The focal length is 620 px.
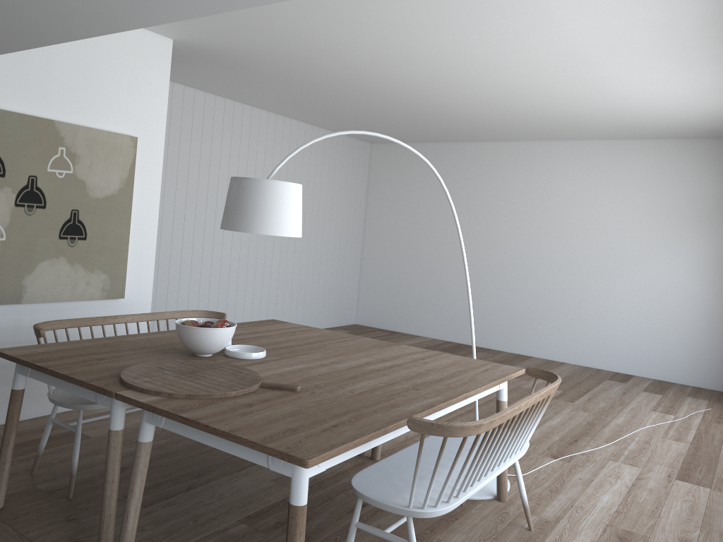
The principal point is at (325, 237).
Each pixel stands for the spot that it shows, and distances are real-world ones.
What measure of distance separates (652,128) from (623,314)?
224 cm

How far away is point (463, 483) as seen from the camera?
2.37m

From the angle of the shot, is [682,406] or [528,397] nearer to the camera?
[528,397]

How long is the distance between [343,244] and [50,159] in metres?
5.64

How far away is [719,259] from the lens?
703 cm

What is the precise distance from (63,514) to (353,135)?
6.95 meters

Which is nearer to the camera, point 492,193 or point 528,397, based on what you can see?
point 528,397

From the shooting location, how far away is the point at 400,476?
2.55 metres

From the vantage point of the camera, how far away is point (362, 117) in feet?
25.1

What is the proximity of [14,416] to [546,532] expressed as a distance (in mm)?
2683

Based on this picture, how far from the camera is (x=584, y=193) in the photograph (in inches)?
311

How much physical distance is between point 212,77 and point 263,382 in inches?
167

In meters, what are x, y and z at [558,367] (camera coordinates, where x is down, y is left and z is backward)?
(1.58, -2.84, -7.60)

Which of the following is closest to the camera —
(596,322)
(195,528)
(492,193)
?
(195,528)

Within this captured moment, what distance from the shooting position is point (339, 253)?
9275mm

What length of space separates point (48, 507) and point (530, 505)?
99.6 inches

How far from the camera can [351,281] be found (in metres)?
9.61

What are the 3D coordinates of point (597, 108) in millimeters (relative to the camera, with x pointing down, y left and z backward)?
(-1270, -2668, -6125)

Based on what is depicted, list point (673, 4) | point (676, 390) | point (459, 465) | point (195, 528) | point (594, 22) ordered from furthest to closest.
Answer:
point (676, 390), point (594, 22), point (673, 4), point (195, 528), point (459, 465)

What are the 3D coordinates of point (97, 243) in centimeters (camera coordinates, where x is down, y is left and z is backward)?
(4, 164, -448)

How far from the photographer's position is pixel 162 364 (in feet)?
9.29

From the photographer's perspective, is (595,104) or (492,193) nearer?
(595,104)

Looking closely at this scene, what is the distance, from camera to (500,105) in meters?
6.35
